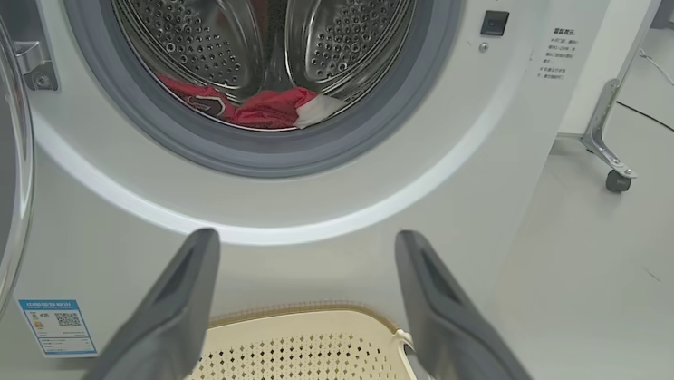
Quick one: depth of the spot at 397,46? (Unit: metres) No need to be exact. 0.42 m
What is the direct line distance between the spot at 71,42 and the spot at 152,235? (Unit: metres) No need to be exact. 0.19 m
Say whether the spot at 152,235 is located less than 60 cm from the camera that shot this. yes
